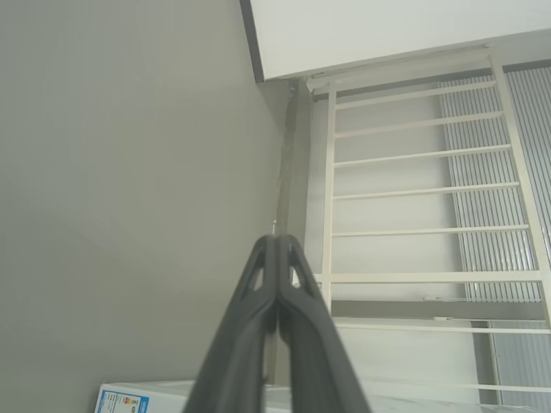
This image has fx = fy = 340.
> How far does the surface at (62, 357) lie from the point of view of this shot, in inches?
22
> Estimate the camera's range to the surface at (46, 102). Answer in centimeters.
54
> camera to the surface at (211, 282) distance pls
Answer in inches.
36
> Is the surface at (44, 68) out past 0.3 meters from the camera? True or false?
True.
